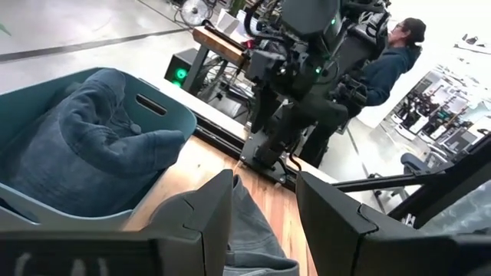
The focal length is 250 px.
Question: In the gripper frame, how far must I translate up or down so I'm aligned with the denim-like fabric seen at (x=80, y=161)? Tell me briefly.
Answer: Go 2.3 inches down.

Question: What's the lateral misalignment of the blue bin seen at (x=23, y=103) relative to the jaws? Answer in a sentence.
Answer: The left/right gap between the gripper fingers and the blue bin measures 10.8 inches to the left.

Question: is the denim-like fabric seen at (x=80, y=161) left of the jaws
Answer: yes

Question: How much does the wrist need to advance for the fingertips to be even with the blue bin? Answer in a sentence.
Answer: Moving straight along its axis, the tool tip reaches the level of the blue bin after 7.4 inches.

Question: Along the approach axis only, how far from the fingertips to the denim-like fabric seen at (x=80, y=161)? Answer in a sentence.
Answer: Moving straight along its axis, the tool tip reaches the level of the denim-like fabric seen at (x=80, y=161) after 5.9 inches.

